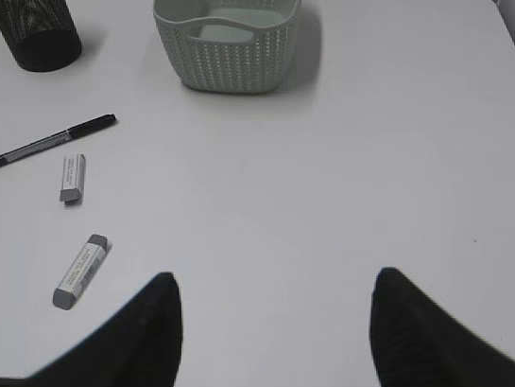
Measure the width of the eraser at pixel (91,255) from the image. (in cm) approximately 1.9 cm
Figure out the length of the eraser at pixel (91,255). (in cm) approximately 6.5 cm
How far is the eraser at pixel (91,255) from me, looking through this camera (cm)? approximately 38.8 cm
